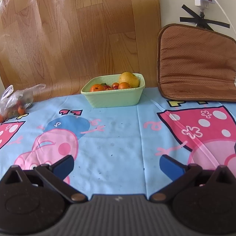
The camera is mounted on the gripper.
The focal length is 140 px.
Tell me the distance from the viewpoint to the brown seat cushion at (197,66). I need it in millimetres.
Approx. 419 millimetres

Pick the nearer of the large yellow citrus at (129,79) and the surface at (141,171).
The surface at (141,171)

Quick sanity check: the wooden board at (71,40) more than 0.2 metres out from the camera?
Yes

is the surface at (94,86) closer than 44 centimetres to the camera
Yes

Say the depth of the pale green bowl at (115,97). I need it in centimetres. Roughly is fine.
Approx. 34 centimetres

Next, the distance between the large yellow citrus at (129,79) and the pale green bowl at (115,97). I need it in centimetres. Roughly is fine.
Approx. 10 centimetres

